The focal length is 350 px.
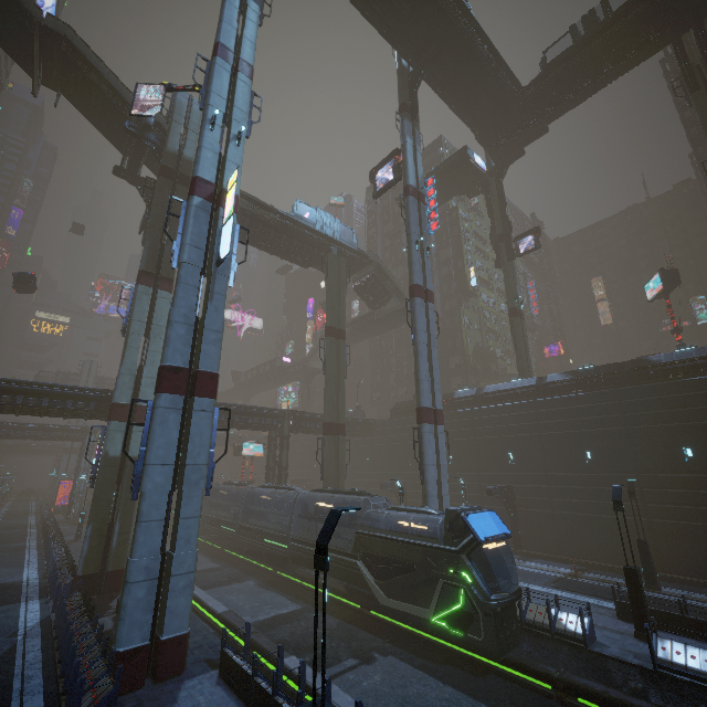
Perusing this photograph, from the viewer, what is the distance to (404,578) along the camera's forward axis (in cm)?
1606

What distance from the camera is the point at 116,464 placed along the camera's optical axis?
20438mm

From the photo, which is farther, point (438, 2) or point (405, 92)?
point (405, 92)

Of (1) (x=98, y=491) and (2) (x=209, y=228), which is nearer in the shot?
(2) (x=209, y=228)

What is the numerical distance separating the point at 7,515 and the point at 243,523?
48039 millimetres

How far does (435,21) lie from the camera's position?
95.0 ft

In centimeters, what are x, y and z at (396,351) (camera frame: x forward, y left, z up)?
(5809, -699, 27)

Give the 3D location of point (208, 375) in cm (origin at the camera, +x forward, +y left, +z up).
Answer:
(1434, 589, -87)

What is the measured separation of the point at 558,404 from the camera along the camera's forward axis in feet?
94.9

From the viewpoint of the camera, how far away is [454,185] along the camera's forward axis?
4569 centimetres

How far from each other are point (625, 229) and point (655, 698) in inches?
3655

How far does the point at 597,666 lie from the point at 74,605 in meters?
21.5

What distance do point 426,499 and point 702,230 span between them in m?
85.7

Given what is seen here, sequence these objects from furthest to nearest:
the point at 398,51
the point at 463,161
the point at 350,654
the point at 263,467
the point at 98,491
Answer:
the point at 263,467, the point at 463,161, the point at 398,51, the point at 98,491, the point at 350,654

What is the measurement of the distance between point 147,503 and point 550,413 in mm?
28976

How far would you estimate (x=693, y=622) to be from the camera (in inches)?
551

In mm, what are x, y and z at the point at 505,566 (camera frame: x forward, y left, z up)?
(15156, -6512, -9117)

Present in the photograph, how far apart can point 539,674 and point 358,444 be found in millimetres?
33993

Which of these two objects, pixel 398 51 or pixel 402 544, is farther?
pixel 398 51

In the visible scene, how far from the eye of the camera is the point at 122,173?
100ft

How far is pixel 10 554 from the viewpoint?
28.3m

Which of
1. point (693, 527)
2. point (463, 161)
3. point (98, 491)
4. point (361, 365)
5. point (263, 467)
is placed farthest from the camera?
point (361, 365)

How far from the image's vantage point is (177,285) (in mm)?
14594
